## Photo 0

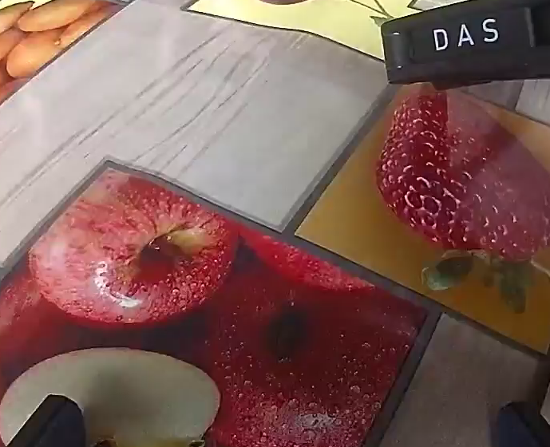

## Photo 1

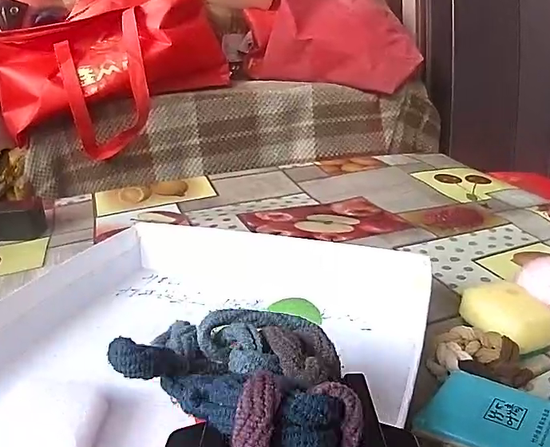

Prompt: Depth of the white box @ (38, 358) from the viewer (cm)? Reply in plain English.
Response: Measured from the camera, the white box @ (38, 358) is 28.6 cm away.

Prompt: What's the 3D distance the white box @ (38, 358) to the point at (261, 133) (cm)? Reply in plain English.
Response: A straight line from the white box @ (38, 358) to the point at (261, 133) would be 60.0 cm long.

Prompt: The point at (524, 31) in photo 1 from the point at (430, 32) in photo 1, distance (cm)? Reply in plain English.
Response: Between the point at (524, 31) in photo 1 and the point at (430, 32) in photo 1, the distance is 20.4 cm.

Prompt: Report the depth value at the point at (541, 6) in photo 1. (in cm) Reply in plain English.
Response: The point at (541, 6) in photo 1 has a depth from the camera of 81.2 cm.

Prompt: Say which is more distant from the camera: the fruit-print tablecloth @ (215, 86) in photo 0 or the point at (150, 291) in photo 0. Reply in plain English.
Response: Of the pair the fruit-print tablecloth @ (215, 86) in photo 0 and the point at (150, 291) in photo 0, the one farther out is the fruit-print tablecloth @ (215, 86) in photo 0.

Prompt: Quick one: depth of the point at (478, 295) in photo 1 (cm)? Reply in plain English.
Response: From where the picture was taken, the point at (478, 295) in photo 1 is about 30.3 cm away.

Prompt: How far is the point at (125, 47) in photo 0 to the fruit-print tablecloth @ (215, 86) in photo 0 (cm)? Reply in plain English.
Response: The segment joining the point at (125, 47) in photo 0 and the fruit-print tablecloth @ (215, 86) in photo 0 has a length of 6.2 cm.

